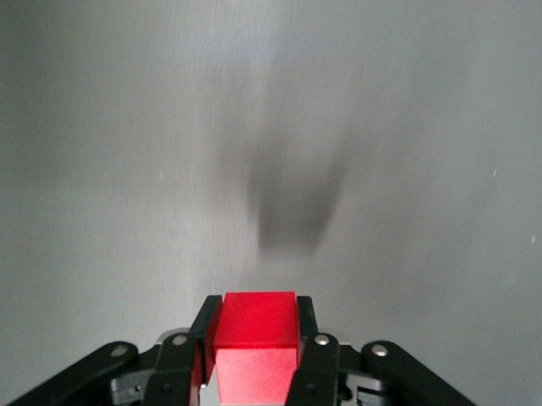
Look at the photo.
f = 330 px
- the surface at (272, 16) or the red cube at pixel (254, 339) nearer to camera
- The red cube at pixel (254, 339).
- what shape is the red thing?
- it's a boxy block, like a cube.
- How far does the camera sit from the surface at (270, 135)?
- 18.5 cm.
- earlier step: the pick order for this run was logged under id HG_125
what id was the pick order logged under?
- the pick order was logged under HG_125.
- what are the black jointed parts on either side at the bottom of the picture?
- gripper fingers
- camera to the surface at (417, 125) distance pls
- 18.7 cm.
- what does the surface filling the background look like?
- smooth, grey and metallic-looking
